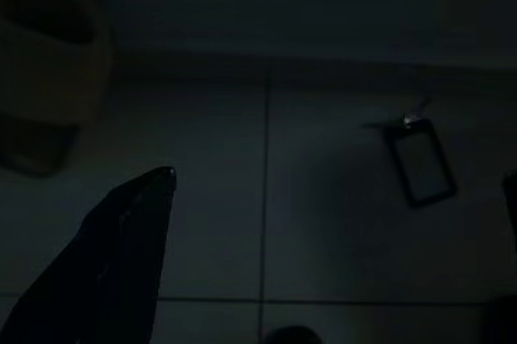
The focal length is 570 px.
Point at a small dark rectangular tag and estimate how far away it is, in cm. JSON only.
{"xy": [423, 162], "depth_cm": 71.6}
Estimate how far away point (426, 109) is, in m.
0.737
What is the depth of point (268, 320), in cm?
64.1
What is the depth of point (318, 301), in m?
0.653
